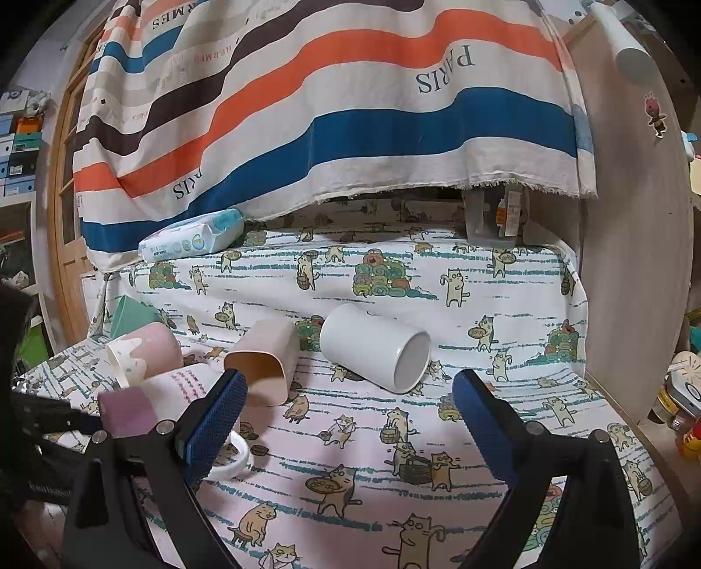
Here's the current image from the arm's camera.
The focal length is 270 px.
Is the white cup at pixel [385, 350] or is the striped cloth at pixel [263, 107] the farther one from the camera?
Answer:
the striped cloth
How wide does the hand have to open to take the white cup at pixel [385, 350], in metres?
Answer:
0.071 m
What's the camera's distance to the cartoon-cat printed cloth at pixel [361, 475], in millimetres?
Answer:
178 mm
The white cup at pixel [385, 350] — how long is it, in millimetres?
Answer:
130 mm
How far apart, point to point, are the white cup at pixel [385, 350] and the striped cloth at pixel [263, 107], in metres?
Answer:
0.397 m
